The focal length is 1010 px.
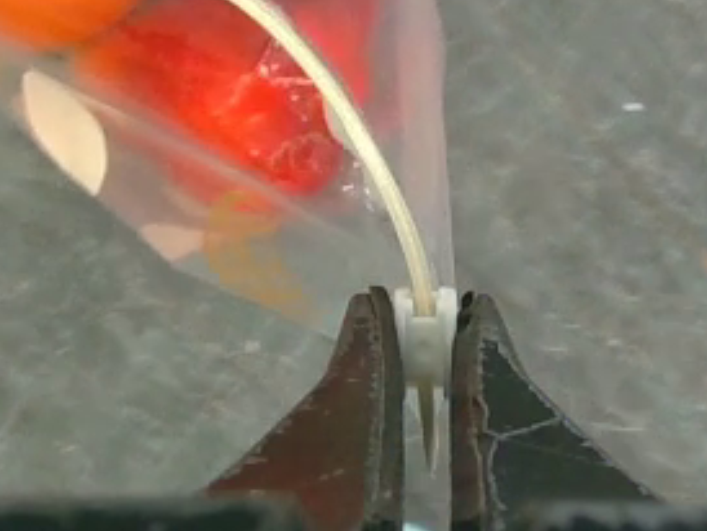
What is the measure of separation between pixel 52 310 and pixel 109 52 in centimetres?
18.9

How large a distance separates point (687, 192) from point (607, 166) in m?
0.048

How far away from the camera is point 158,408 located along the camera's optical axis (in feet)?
1.226

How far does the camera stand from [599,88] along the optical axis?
439 mm

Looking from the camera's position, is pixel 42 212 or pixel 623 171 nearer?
pixel 42 212

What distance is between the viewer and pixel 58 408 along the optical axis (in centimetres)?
36.1

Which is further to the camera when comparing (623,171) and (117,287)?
(623,171)

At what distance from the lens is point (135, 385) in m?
0.370

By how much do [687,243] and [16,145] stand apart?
294mm

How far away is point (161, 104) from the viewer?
7.23 inches

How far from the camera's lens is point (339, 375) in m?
0.112

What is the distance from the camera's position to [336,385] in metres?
0.108

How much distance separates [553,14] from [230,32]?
11.04 inches

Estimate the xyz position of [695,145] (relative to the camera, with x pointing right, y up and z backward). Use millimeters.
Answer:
(161, 57, -461)

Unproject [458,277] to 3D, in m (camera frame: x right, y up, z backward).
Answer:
(0.044, -0.004, -0.417)

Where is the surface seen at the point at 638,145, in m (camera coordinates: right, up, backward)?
(0.130, 0.055, -0.448)

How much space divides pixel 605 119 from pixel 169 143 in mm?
298

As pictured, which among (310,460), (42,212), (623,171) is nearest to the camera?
(310,460)

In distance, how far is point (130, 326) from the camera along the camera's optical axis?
368 millimetres

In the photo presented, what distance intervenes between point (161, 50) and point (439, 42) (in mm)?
240

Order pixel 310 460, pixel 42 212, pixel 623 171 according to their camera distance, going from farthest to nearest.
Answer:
1. pixel 623 171
2. pixel 42 212
3. pixel 310 460

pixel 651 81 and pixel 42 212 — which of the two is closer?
pixel 42 212

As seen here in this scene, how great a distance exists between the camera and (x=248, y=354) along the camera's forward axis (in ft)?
1.262
